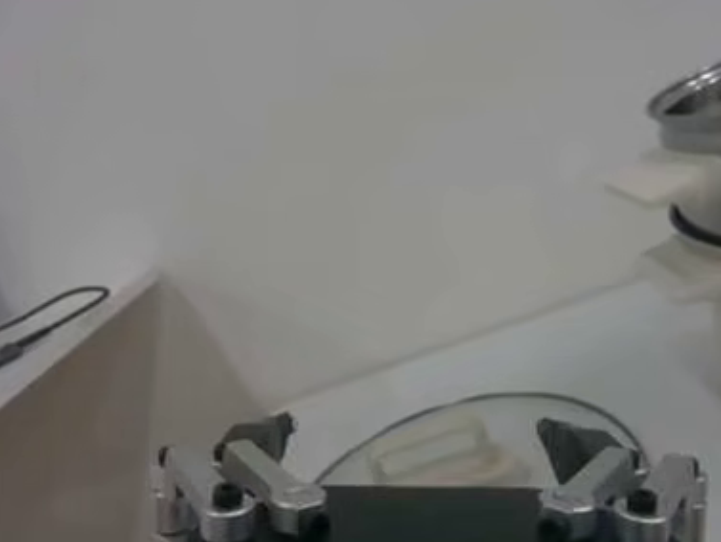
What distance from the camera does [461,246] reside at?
2.262 ft

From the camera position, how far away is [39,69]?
702 millimetres

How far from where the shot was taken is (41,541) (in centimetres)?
83.7

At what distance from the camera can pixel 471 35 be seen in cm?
63.9

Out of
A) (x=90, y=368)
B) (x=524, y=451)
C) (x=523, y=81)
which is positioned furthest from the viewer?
(x=90, y=368)

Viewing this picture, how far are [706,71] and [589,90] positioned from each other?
8.04 inches

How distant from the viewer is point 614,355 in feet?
1.81

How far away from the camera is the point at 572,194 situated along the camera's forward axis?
2.175 ft

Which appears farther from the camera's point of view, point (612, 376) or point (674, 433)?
point (612, 376)

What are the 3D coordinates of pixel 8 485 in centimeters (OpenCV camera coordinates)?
(-44.9, 27.4, 82.3)

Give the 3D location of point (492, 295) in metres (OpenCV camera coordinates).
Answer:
(0.148, 0.028, 0.698)

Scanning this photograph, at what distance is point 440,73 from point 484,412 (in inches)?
13.60

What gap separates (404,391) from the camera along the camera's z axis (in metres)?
0.65

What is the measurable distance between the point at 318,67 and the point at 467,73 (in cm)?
15.6

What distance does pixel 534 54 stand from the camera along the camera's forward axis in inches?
25.03

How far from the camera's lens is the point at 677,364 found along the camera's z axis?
50.3cm

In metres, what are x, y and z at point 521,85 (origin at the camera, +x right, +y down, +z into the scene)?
(0.167, -0.192, 0.644)

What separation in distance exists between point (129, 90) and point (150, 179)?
9.6 centimetres

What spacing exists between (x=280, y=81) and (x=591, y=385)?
436 mm

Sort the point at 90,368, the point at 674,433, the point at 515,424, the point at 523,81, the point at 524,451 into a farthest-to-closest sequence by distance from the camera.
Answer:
the point at 90,368 > the point at 523,81 > the point at 515,424 > the point at 524,451 > the point at 674,433

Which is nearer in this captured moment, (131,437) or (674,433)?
(674,433)

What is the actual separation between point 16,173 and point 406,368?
49.4 cm
